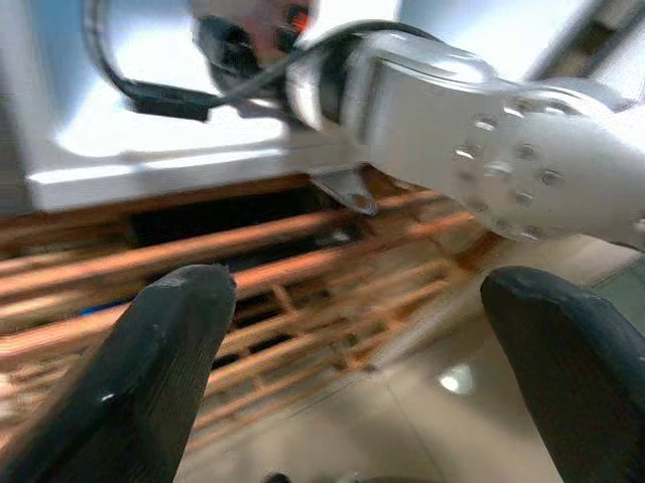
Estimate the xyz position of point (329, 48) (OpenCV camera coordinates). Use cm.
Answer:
(0.2, -8.9, 19.1)

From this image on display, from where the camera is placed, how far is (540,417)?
7.9 cm

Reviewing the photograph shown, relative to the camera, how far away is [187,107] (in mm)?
195

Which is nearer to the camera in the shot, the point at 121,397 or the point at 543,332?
the point at 121,397

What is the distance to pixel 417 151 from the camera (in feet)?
0.529

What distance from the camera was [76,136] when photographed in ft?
0.568

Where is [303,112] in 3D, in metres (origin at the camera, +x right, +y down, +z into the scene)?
(-0.011, -0.067, 0.214)

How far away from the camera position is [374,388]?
33.27 inches

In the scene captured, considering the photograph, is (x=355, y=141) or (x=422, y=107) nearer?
(x=422, y=107)

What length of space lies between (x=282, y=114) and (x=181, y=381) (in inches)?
6.89

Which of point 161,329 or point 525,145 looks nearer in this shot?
point 161,329

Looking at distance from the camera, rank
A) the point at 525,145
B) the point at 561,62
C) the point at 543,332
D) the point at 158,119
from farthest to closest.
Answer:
the point at 561,62 → the point at 158,119 → the point at 525,145 → the point at 543,332

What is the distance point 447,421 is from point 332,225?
29.61 inches

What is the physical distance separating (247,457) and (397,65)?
2.448 ft

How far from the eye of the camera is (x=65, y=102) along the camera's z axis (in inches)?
6.98

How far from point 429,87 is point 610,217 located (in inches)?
2.80

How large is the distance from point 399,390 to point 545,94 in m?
0.818

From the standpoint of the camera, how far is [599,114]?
0.114m

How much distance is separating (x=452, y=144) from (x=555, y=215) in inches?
1.67

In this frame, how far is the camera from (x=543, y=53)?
303 mm

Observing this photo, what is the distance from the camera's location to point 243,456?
2.376ft

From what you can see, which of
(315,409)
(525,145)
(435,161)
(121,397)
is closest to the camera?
(121,397)

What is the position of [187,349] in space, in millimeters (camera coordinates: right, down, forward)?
(-24, 19, 73)
